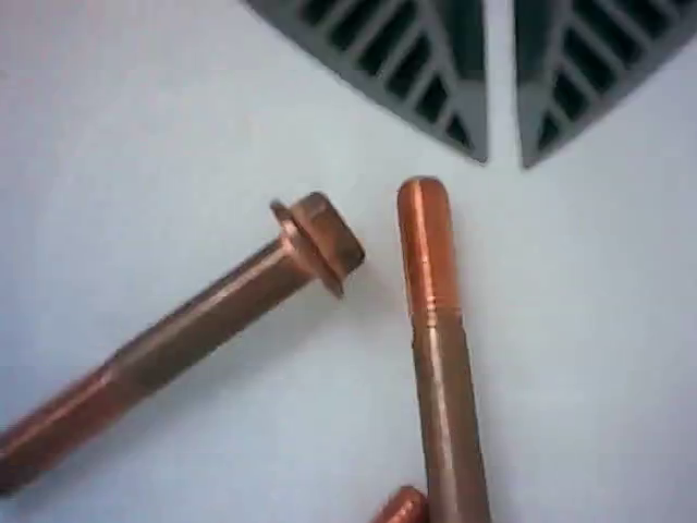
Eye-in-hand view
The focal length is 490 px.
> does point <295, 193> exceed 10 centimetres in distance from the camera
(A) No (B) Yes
(B)
